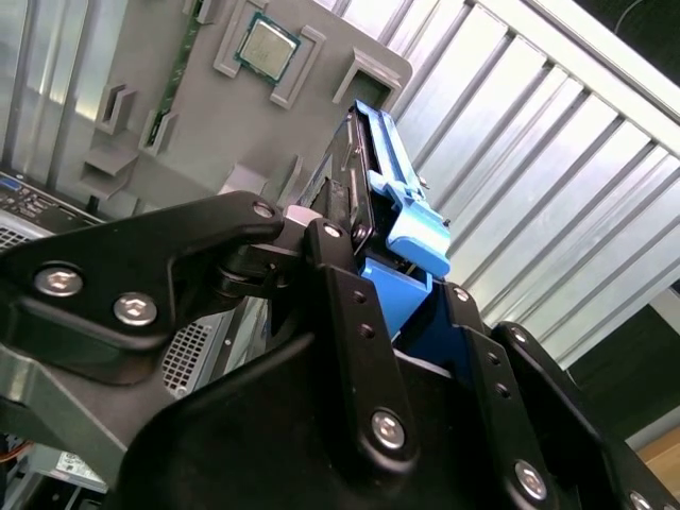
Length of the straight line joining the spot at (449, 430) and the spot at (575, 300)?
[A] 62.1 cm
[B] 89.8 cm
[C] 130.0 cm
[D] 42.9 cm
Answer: D
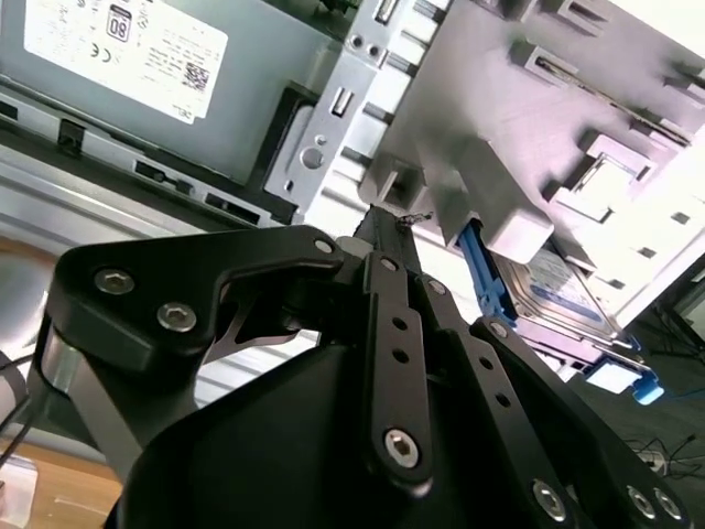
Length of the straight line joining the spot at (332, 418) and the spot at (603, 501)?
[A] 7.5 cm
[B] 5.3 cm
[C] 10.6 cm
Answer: B
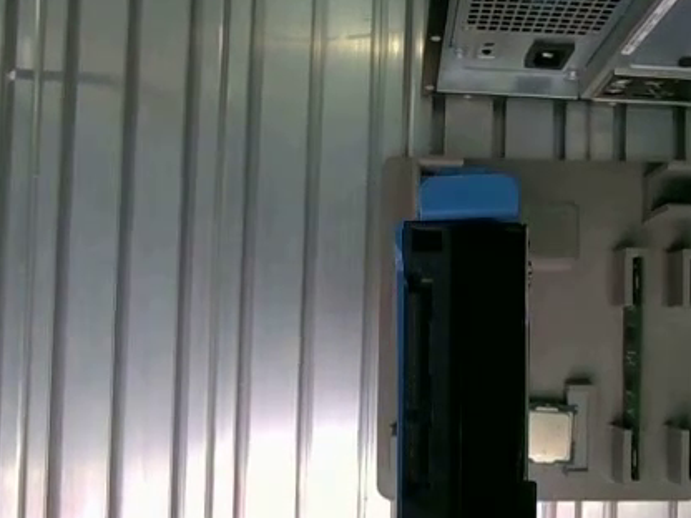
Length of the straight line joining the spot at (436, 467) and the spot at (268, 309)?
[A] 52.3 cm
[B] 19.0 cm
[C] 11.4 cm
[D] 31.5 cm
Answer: D
